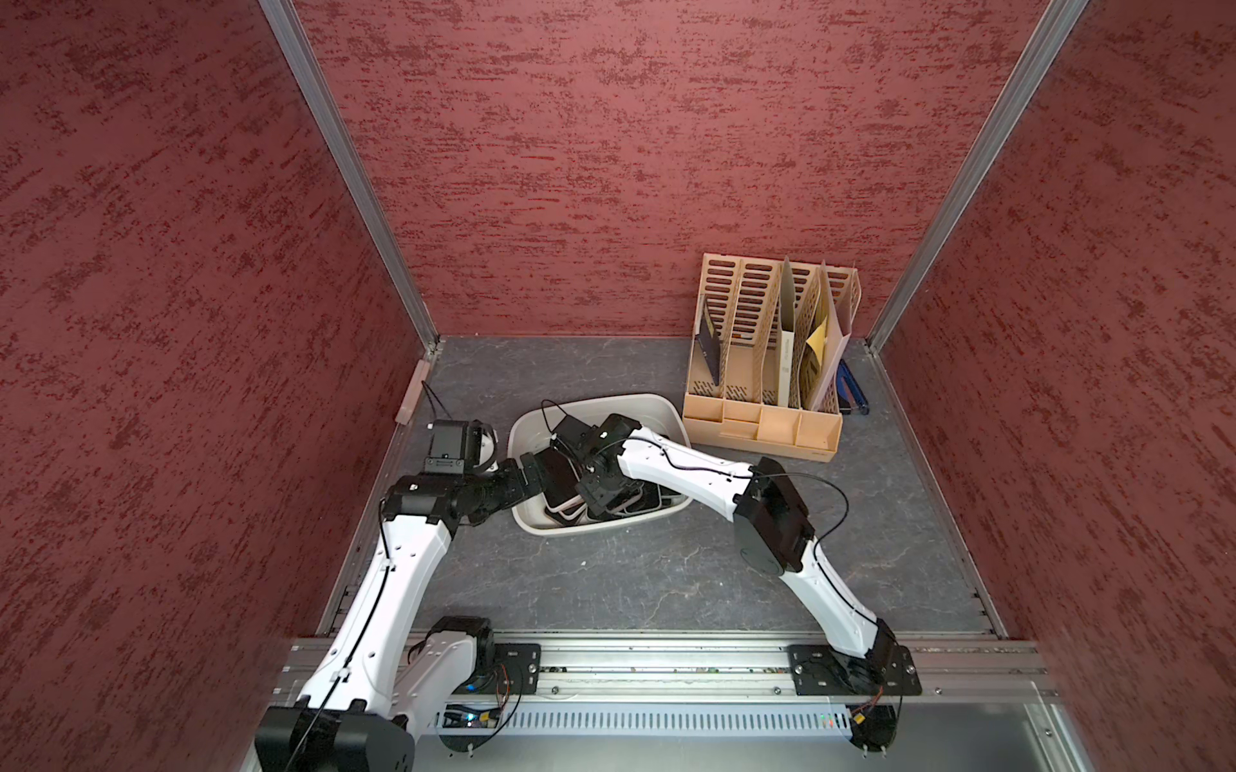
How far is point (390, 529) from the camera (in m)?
0.500
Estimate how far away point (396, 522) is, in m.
0.506
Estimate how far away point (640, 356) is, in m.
1.209
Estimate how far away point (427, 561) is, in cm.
49.4
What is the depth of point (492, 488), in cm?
66.7
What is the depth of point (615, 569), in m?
0.862
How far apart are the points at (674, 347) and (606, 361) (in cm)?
18.6
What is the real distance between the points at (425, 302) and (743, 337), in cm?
82.8
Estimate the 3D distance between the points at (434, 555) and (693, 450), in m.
0.331
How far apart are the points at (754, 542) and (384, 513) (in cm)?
42.1
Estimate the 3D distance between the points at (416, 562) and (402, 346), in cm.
78.9
